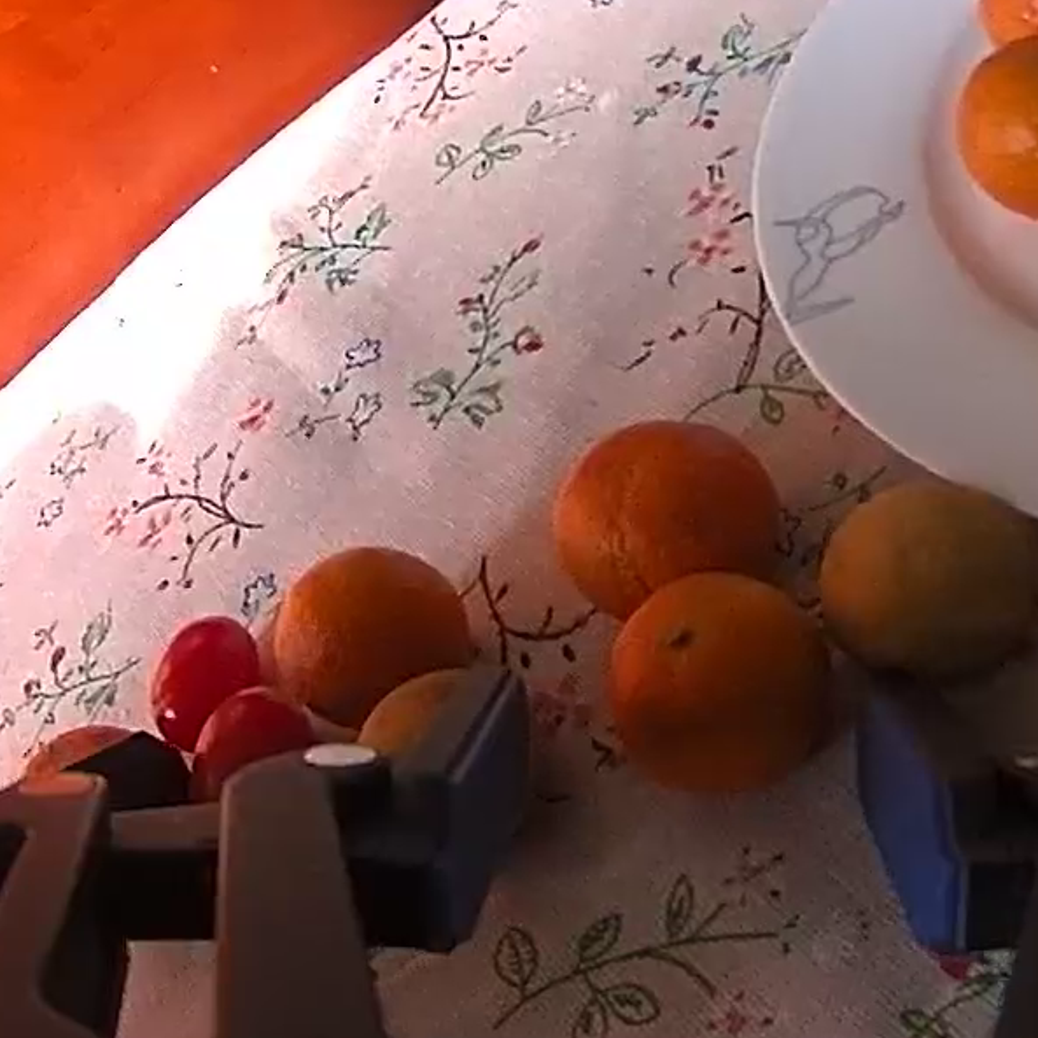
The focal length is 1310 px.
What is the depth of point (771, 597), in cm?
16.3
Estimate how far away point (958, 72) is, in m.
0.242
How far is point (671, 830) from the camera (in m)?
0.173
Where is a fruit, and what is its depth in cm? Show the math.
Pixel: (660, 499)
Opposite edges: (555, 542), (770, 478)
Span in the image = √((770 - 555)² + (542 - 478)²) = 224 px
True span ≈ 3.3 cm
Distance = focal length · true span / span in the image = 1310 · 3.3 / 224 = 19.3 cm
